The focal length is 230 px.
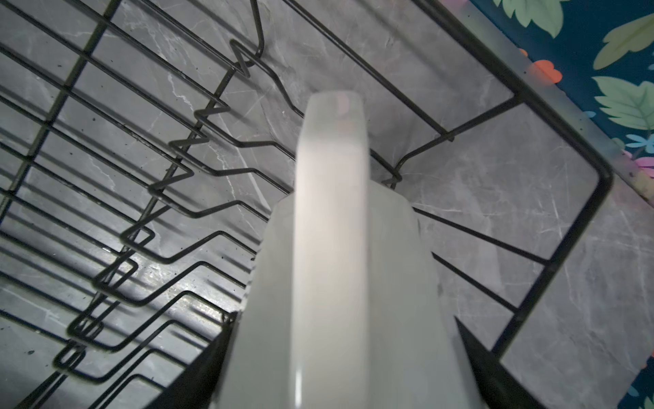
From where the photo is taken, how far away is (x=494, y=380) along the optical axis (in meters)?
0.06

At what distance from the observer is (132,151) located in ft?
0.58

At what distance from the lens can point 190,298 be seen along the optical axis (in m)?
0.19

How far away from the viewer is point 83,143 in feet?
0.56

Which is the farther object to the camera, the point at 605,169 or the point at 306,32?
the point at 306,32

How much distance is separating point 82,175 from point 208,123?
0.323ft

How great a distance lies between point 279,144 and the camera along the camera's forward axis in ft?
0.63

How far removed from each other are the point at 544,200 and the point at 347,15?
25.2cm

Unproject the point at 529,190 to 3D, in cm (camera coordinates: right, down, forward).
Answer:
(18.8, -0.6, 23.1)

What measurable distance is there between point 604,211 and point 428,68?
243 mm

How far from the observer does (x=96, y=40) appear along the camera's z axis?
0.543ft

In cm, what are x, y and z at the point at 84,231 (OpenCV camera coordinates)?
(-19.9, 2.5, 17.7)

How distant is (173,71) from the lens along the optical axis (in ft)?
0.57

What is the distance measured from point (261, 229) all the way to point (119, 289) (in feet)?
0.39

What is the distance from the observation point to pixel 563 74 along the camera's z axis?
0.746ft

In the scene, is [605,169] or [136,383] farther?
[136,383]

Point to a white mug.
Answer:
[328,247]

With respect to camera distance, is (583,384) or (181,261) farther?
(583,384)
